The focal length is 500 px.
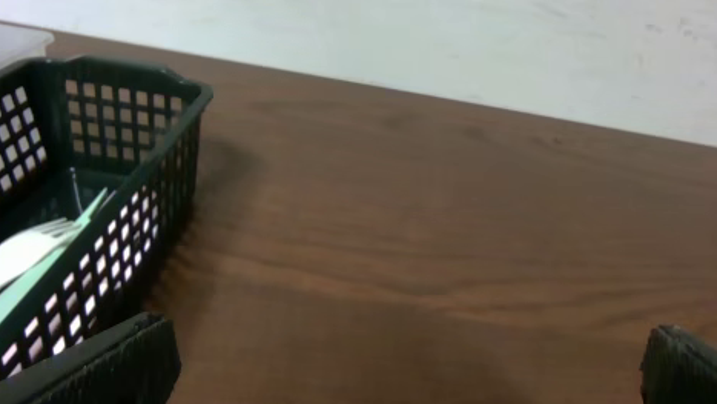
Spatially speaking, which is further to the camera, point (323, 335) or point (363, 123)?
point (363, 123)

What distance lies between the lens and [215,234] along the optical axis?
362 millimetres

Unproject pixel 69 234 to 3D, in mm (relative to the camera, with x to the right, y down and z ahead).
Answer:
(-177, 19, 326)

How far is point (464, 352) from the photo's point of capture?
30.0 centimetres

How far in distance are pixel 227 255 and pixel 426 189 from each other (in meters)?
0.180

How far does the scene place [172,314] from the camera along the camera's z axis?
0.303 meters

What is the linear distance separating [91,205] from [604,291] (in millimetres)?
374

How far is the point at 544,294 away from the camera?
0.347 m

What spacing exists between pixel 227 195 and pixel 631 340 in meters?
0.309

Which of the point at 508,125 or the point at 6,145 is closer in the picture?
the point at 6,145

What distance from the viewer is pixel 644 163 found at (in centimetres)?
52.9

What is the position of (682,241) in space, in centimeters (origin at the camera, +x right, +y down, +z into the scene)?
(28.8, 3.6, 41.8)

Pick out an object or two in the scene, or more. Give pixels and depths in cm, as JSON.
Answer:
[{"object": "fork", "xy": [3, 271], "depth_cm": 29.4}, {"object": "green basket", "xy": [88, 171], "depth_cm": 39.1}]

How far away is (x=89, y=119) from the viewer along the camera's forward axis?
0.372 meters

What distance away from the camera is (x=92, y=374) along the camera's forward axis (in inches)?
3.16

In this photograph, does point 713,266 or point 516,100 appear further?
point 516,100

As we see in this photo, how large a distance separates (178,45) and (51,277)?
18.27 inches

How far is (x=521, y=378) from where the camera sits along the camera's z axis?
289mm
